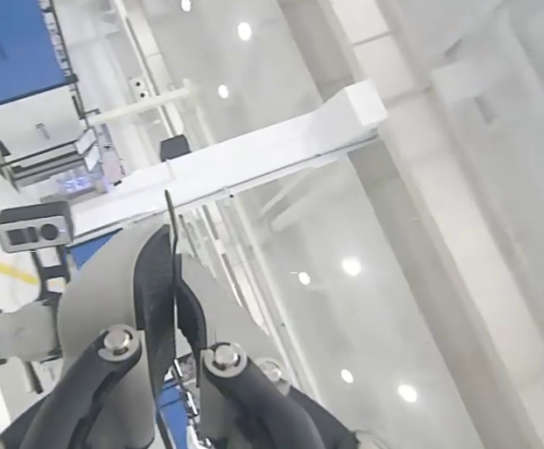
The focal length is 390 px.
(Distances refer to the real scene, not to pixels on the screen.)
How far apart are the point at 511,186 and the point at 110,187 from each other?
3052 mm

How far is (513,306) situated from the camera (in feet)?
11.35

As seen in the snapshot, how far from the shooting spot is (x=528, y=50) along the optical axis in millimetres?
3023

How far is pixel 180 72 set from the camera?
4.71 metres

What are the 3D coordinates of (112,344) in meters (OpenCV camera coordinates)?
(-0.035, 0.027, 0.079)

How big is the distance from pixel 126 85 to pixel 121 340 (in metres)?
4.77

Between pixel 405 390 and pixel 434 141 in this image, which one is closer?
pixel 434 141

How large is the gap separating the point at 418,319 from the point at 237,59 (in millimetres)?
3225

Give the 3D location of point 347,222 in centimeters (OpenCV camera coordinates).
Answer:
(66.4, -0.2, 419.4)

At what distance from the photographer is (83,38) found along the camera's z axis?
160.54 inches

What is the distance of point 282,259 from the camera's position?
5193 millimetres

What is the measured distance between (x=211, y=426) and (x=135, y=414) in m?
0.02

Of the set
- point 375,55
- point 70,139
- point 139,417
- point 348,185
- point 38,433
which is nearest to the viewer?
point 38,433

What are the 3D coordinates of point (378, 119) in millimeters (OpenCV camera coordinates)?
(727, -785, 3304)

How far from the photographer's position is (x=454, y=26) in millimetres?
3269

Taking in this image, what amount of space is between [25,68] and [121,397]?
273.0 cm

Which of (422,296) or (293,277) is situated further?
(293,277)

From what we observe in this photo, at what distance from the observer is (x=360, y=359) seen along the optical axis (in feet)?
15.17

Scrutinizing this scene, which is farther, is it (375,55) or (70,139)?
(375,55)

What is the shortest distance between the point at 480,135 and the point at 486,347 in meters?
1.60

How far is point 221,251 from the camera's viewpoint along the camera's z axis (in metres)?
5.11

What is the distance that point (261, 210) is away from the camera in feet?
16.81

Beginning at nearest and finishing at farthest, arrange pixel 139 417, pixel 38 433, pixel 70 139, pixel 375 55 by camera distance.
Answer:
1. pixel 38 433
2. pixel 139 417
3. pixel 70 139
4. pixel 375 55
